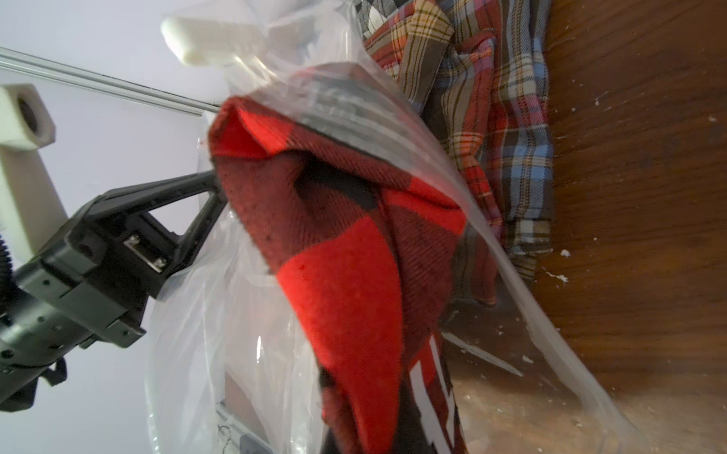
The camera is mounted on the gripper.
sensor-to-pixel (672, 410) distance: 166 mm
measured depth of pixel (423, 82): 252 mm
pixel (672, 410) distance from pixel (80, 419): 905 mm
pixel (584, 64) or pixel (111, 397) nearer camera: Pixel (584, 64)
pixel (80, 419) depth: 618 mm
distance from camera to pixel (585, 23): 213 mm
